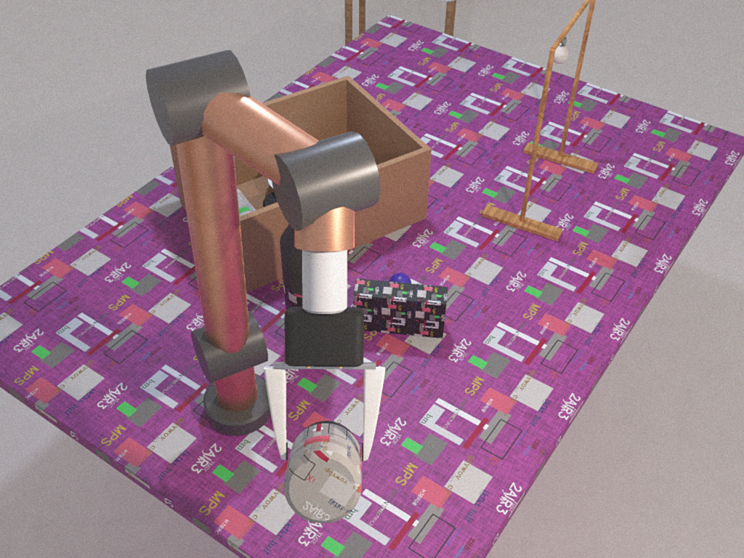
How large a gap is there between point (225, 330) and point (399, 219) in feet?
1.907

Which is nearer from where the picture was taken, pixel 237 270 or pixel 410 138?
pixel 237 270

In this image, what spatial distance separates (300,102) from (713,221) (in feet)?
5.853

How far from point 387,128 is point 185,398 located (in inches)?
26.16

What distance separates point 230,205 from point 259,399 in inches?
16.82

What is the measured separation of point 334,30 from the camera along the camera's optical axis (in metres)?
3.816

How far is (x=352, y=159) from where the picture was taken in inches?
33.78

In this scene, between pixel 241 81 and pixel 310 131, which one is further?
pixel 310 131

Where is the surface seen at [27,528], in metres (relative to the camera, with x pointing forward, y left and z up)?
(2.062, 0.836, -0.607)

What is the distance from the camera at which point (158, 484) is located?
49.71 inches

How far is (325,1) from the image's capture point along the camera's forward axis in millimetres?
4007

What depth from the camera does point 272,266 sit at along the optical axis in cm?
154.2

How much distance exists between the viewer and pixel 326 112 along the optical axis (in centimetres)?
177.4

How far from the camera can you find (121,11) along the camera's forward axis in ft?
12.847

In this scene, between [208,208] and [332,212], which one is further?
[208,208]

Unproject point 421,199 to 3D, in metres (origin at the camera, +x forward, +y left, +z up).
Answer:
(1.656, -0.096, 0.155)

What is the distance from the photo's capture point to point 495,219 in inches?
66.67
